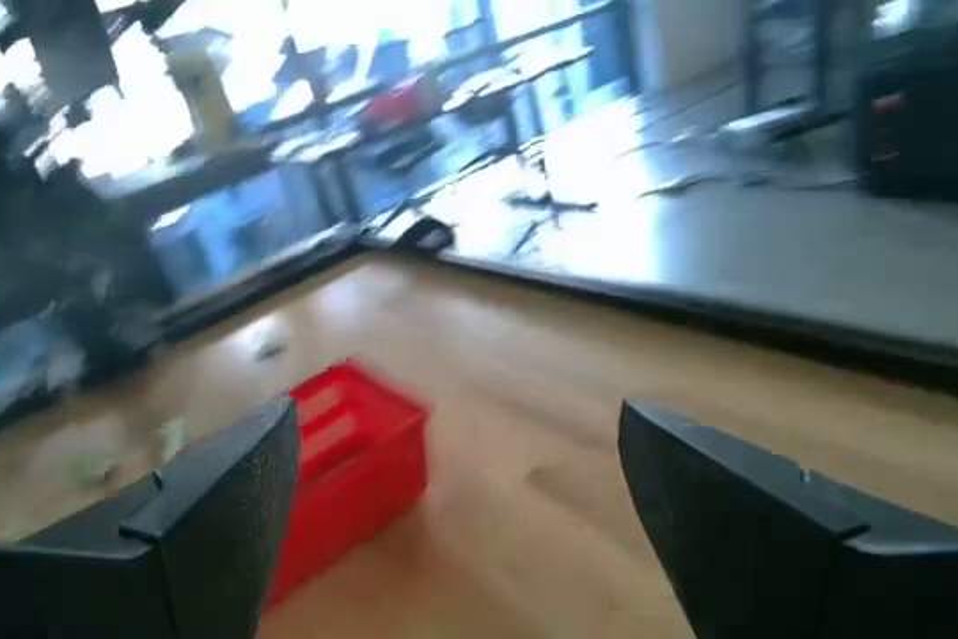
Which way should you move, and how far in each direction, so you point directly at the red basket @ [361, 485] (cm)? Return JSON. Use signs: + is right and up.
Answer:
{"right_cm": -3.6, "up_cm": -13.8}
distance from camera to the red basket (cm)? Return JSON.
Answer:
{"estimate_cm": 31.3}
